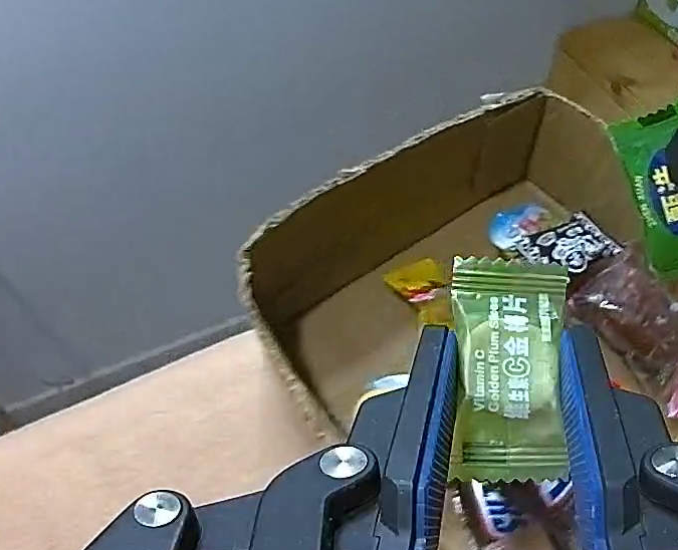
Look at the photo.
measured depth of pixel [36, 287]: 0.749 metres
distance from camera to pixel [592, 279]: 0.242 metres
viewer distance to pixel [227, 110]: 0.664 metres
